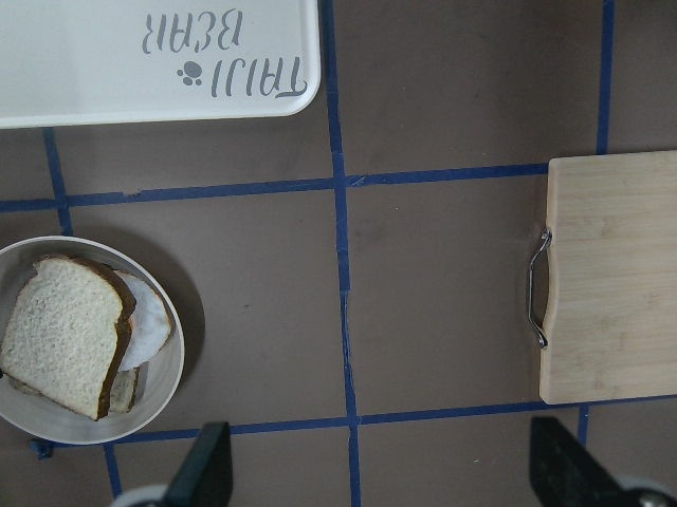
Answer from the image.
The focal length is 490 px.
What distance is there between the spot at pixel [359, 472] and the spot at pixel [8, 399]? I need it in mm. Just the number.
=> 341
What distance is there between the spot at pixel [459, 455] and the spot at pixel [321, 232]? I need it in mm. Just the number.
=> 271
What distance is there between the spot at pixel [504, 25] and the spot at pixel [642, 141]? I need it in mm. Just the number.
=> 162
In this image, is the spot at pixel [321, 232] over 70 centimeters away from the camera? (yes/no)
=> No.
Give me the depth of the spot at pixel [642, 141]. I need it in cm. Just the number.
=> 43.6
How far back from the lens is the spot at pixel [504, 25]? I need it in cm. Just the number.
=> 41.0
